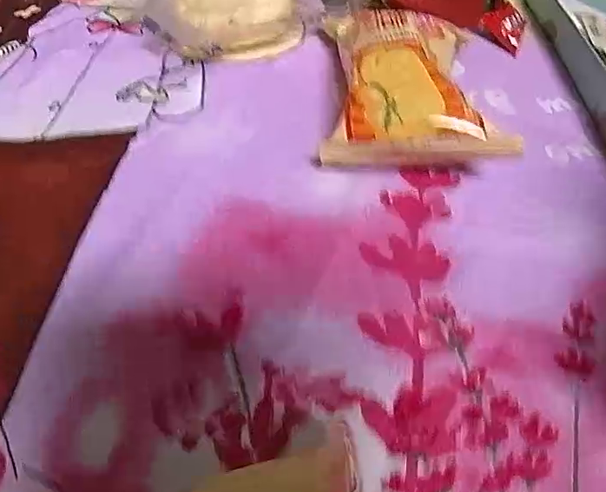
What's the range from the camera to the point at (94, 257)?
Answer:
That's 0.15 metres.
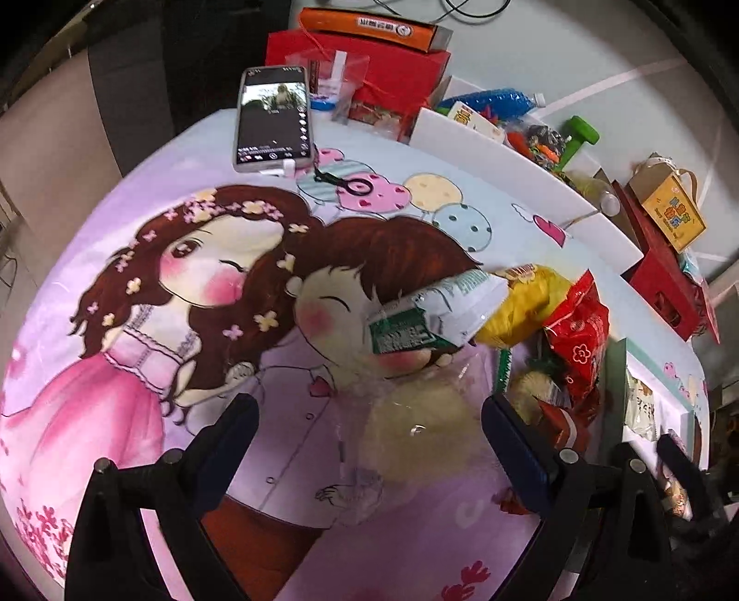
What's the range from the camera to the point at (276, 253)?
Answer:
That's 0.18 metres.
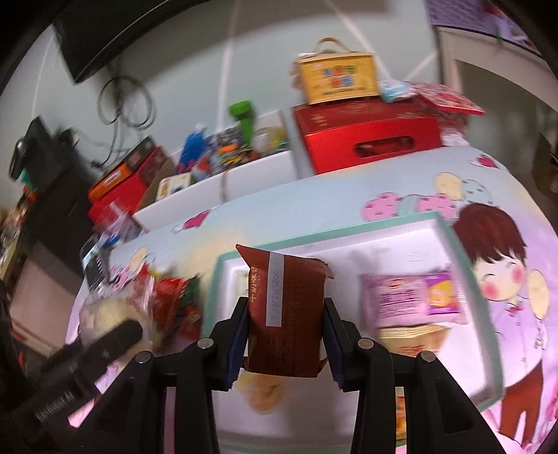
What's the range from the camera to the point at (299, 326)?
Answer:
That's 0.10 metres.
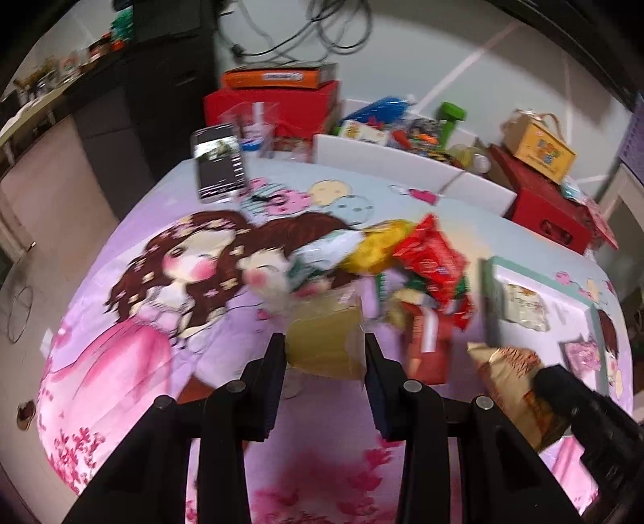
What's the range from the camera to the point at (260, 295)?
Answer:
That's 0.24 metres.
